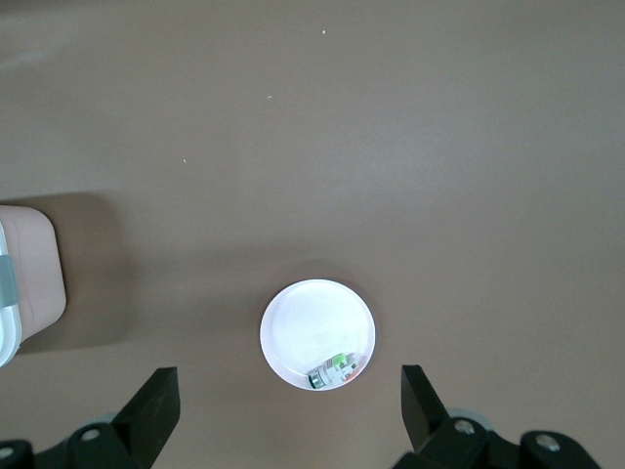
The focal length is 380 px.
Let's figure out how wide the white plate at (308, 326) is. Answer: 18.6 cm
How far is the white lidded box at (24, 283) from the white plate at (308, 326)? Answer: 40.6 cm
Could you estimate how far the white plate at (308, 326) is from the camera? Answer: 61.4 cm
